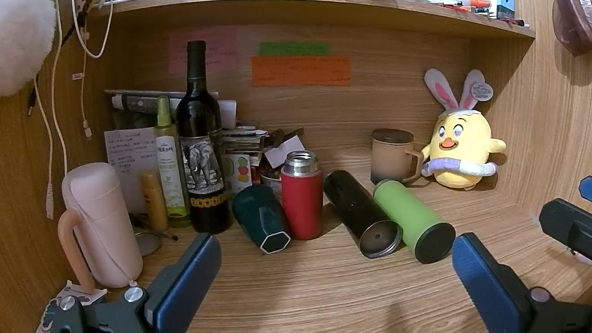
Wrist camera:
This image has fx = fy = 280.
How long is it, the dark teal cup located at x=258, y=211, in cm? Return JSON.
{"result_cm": 10.4}

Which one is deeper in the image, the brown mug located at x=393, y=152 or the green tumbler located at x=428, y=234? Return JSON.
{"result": "brown mug"}

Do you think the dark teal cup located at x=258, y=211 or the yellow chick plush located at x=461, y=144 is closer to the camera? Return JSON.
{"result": "dark teal cup"}

